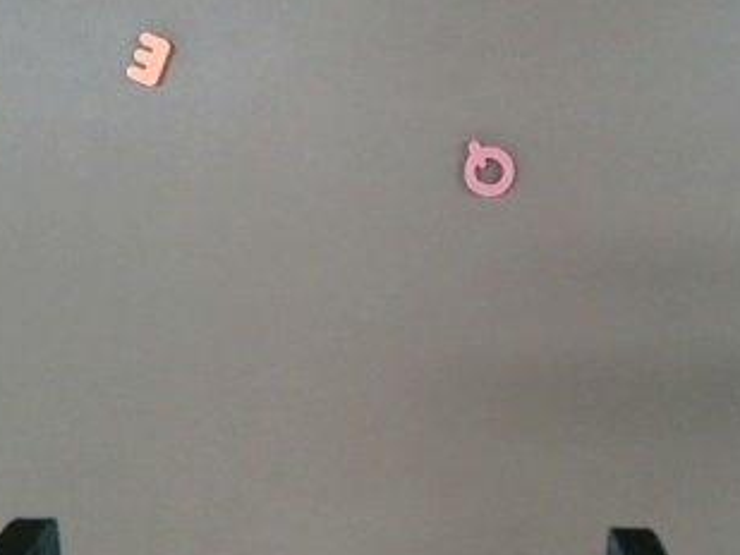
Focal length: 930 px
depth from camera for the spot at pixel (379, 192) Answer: 61.6 cm.
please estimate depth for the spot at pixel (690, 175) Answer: 60.7 cm.
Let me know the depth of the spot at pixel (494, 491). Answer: 64.6 cm.
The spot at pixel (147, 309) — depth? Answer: 63.5 cm.
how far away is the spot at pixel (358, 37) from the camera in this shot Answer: 60.1 cm.
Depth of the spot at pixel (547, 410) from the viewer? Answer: 63.6 cm.
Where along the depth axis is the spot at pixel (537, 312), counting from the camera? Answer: 62.5 cm.
